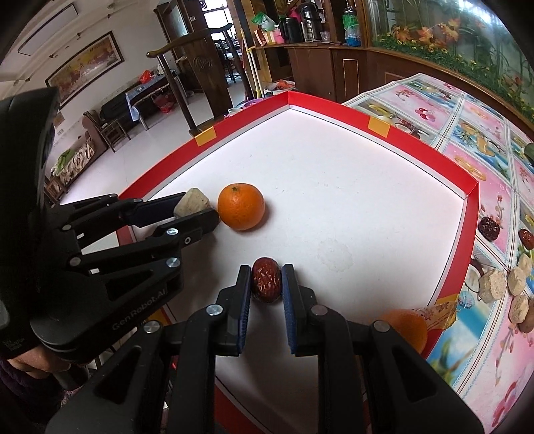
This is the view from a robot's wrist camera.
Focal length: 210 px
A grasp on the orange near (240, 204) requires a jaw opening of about 31 mm.
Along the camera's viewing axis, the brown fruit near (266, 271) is 112 mm out.
